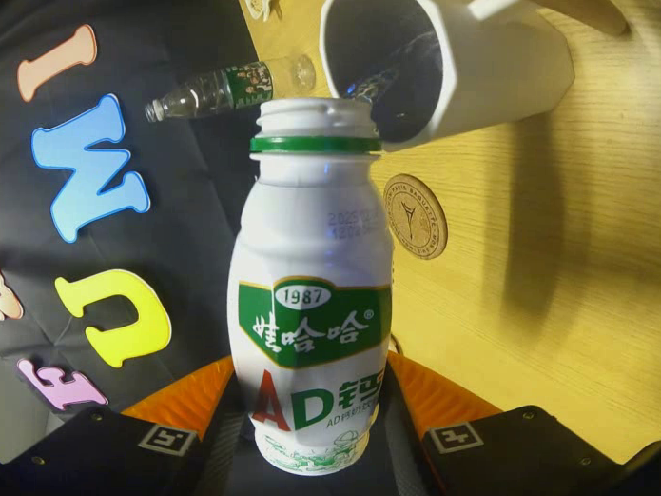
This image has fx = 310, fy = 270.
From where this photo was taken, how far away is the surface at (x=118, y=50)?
~464 mm
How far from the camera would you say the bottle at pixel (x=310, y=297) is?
~82 mm
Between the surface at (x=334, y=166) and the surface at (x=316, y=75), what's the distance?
~345 mm
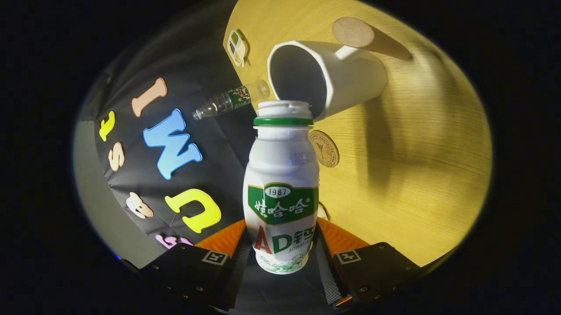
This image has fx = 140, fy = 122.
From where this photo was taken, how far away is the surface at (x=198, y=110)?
~328 mm
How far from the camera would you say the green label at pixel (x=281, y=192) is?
~80 mm
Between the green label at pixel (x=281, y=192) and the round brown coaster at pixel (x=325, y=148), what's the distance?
~230 mm
